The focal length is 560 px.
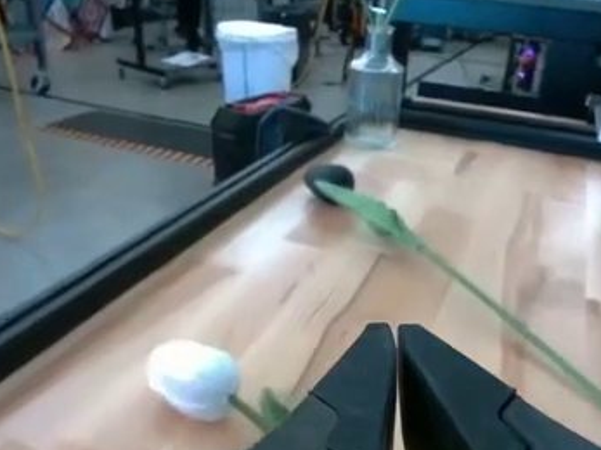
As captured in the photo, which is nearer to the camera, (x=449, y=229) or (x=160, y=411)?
(x=160, y=411)

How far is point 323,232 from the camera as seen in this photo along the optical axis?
0.439 meters

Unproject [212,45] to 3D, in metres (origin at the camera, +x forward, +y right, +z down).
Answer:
(4.858, -0.732, -1.506)

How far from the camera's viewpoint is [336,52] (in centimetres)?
525.2

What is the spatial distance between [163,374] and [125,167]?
2.712 m

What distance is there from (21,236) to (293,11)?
3.174 metres

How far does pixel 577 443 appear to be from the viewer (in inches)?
2.31

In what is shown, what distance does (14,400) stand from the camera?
0.271 meters

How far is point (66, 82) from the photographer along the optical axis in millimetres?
4288

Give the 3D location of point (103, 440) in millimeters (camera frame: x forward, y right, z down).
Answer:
(250, -87, 95)

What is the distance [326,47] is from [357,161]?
16.711 feet

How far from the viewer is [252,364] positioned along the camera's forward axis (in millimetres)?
297

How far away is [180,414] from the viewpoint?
0.264m

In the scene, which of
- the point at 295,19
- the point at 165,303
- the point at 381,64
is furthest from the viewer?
the point at 295,19

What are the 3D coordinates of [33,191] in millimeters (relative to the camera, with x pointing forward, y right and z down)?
(2548, -1158, -145)

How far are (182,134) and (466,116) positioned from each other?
2787 millimetres

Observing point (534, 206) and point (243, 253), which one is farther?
point (534, 206)

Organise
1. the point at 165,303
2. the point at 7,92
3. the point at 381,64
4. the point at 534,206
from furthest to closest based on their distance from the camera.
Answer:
the point at 7,92 > the point at 381,64 > the point at 534,206 > the point at 165,303

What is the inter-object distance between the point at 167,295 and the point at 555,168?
0.439 metres

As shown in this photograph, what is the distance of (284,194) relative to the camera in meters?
0.502

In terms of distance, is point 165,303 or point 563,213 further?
point 563,213

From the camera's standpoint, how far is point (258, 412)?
262 millimetres

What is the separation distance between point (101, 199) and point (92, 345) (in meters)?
2.306
